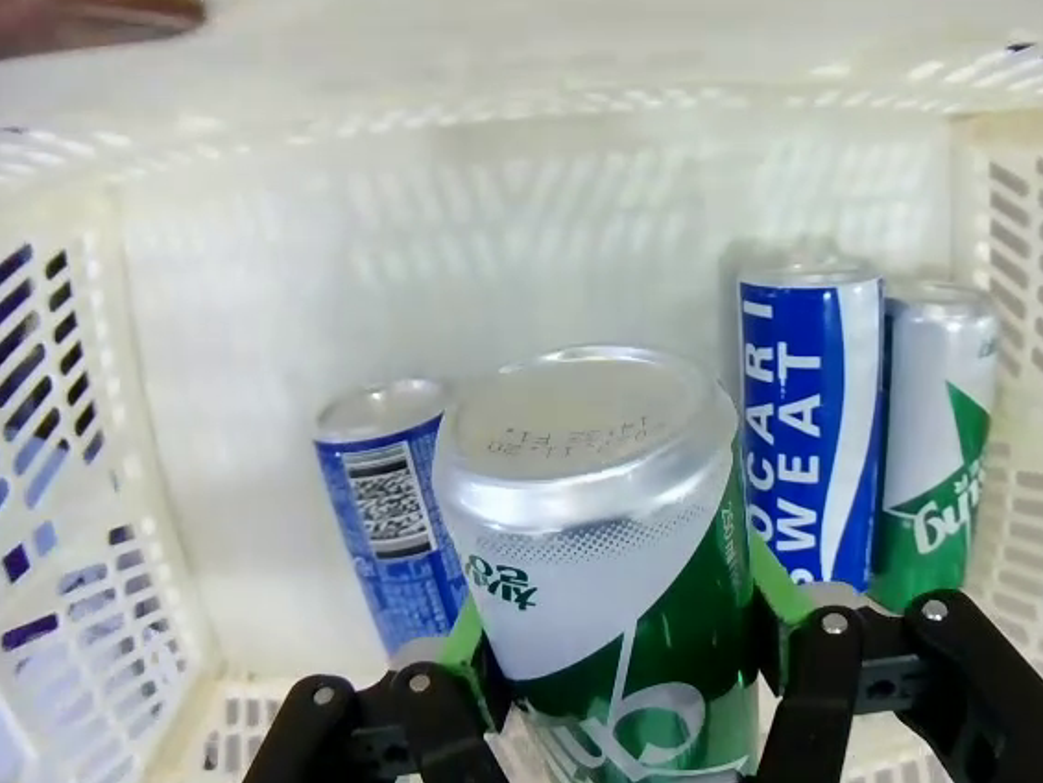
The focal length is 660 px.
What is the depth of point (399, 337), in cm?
24.0
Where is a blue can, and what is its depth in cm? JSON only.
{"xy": [375, 434], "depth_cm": 20.5}
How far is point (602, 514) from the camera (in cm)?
9.1
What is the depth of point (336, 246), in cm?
22.8
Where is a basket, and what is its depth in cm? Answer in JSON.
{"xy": [466, 137], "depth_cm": 22.1}
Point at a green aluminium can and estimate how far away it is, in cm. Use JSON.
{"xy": [589, 488], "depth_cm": 9.1}
